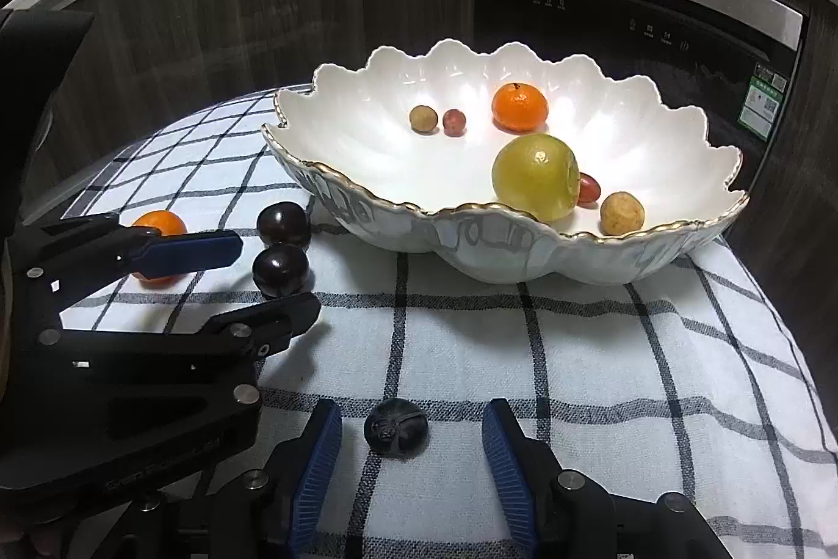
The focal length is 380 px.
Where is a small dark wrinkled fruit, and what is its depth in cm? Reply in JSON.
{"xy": [395, 427], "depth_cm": 12.0}
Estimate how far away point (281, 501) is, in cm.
6.8
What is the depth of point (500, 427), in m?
0.10
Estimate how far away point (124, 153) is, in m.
0.32
